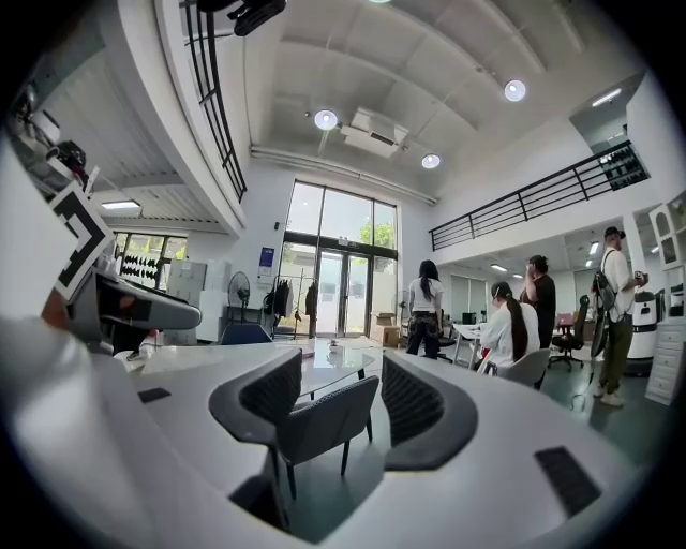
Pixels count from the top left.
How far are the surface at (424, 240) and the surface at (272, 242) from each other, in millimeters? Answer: Around 4906 mm.
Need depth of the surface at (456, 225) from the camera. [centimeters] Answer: The camera is 432.2 cm from the surface at (456, 225).
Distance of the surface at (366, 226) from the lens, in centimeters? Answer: It's about 505.0 cm away.
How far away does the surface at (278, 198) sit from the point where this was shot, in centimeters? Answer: 406.0 cm or so.
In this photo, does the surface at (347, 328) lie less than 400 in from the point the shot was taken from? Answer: yes
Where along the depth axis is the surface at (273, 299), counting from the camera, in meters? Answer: Depth: 3.501 m.
